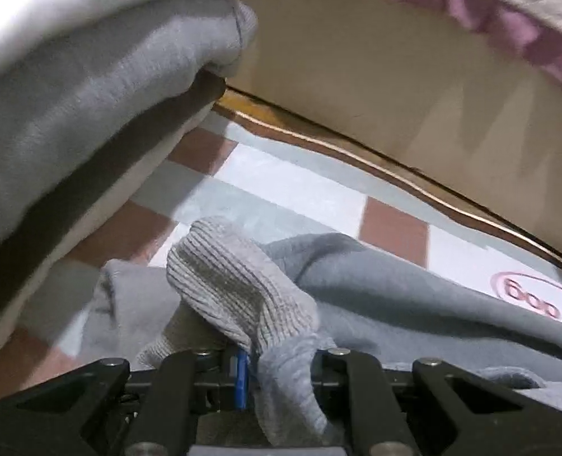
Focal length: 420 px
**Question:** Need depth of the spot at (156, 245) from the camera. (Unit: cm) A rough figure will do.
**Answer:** 30

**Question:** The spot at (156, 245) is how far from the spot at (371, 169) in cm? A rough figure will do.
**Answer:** 26

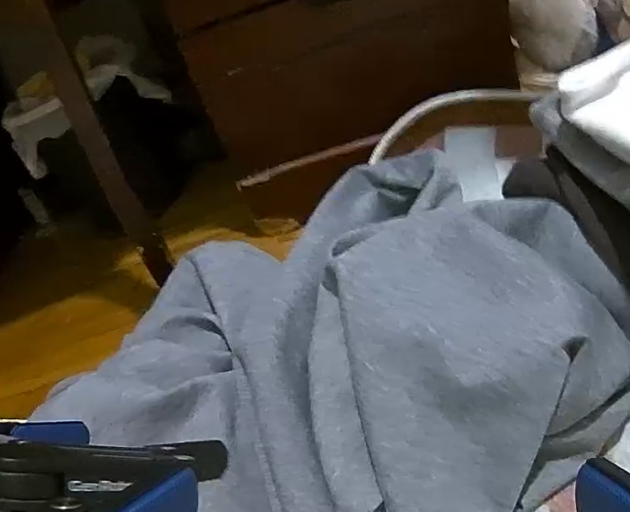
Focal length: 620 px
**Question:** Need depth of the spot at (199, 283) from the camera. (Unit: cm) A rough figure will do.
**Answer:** 55

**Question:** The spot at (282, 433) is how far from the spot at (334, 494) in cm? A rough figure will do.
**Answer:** 6

